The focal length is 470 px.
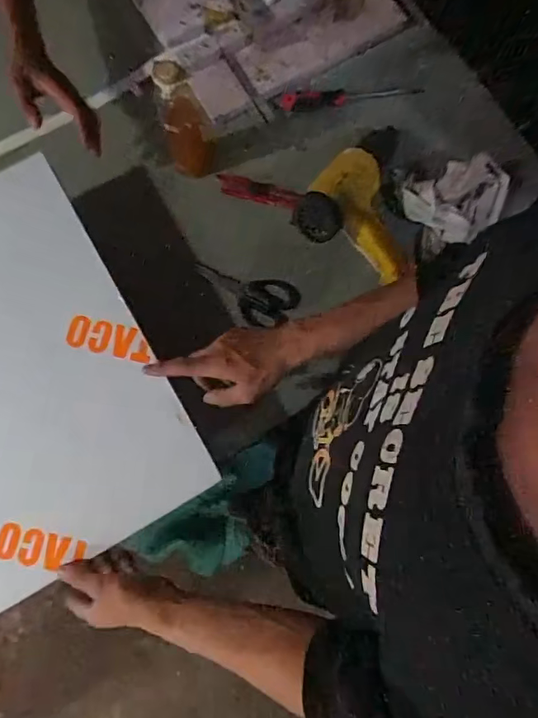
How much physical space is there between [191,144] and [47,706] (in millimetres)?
1560

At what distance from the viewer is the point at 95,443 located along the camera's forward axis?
0.91 meters

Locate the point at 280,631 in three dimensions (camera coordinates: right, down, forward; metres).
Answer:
(0.011, 0.262, 0.454)

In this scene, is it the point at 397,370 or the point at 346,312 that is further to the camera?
the point at 346,312

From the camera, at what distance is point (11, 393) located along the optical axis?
83.7 centimetres

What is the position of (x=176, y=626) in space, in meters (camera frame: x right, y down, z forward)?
(-0.095, 0.275, 0.485)

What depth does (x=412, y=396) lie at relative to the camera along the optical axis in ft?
0.94

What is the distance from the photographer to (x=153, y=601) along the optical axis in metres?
0.51

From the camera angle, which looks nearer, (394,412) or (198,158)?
(394,412)

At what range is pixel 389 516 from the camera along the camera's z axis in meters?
0.26

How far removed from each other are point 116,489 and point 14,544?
1.176ft

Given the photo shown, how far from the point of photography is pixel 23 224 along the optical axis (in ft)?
2.42

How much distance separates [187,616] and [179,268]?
48.4 centimetres

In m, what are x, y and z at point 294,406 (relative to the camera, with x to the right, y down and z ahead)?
(0.038, 0.069, 0.689)

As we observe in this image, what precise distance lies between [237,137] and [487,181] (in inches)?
15.20

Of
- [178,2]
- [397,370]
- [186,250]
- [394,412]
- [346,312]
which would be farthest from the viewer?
[178,2]

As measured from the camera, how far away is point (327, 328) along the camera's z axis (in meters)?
0.54

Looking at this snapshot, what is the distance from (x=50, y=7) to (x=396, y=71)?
600mm

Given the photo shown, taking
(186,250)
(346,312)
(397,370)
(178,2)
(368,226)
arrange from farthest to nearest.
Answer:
1. (178,2)
2. (186,250)
3. (368,226)
4. (346,312)
5. (397,370)

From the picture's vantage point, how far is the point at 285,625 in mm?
461

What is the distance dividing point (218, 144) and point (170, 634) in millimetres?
679

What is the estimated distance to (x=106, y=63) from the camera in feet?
3.00

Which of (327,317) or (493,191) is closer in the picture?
(327,317)
